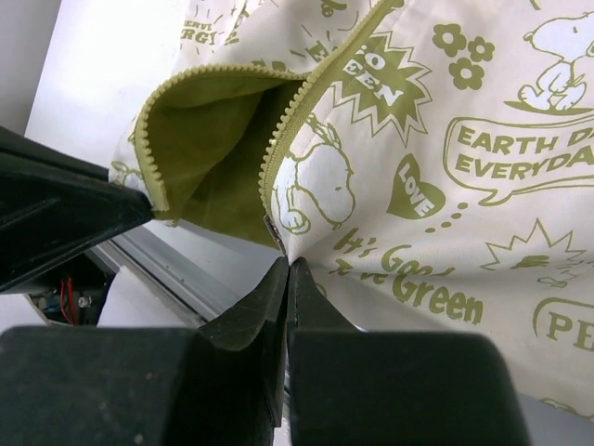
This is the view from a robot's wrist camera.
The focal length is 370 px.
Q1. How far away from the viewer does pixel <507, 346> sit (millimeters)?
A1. 156

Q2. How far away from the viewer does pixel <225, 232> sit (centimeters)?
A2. 26.1

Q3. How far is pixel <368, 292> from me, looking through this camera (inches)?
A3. 6.9

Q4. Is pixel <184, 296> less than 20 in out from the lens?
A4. yes

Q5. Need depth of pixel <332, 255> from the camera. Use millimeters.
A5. 158

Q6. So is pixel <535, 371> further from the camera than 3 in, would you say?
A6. yes

